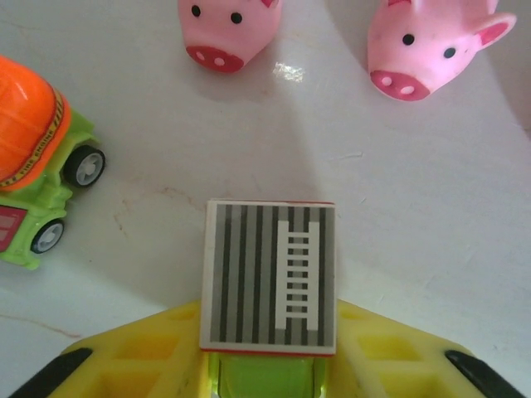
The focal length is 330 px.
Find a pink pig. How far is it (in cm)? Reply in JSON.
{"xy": [227, 29], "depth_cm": 8.8}
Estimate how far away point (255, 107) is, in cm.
10.6
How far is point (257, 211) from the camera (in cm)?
6.4
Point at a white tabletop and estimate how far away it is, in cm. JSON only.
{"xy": [432, 207], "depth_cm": 10.0}
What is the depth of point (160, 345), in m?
0.07
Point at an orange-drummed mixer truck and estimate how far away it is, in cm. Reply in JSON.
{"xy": [33, 157], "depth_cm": 7.6}
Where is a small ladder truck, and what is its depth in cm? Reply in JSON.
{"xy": [270, 265], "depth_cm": 6.2}
